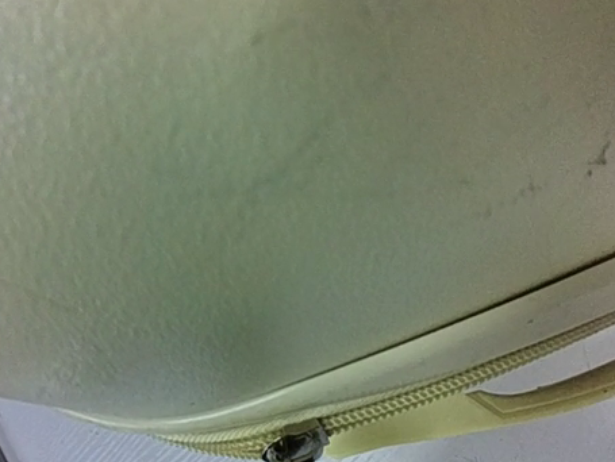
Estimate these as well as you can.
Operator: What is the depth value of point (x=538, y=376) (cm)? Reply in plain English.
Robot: In camera coordinates, point (x=538, y=376) has a depth of 19.8 centimeters.
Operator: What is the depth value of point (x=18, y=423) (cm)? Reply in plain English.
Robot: In camera coordinates, point (x=18, y=423) has a depth of 24.6 centimeters.
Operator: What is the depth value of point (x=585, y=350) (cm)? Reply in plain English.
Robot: In camera coordinates, point (x=585, y=350) has a depth of 20.1 centimeters.
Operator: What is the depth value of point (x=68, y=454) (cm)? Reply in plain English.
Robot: In camera coordinates, point (x=68, y=454) has a depth of 23.0 centimeters.
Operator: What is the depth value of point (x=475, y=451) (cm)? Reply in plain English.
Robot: In camera coordinates, point (x=475, y=451) has a depth of 18.6 centimeters.
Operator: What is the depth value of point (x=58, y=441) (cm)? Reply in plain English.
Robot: In camera coordinates, point (x=58, y=441) has a depth of 23.5 centimeters.
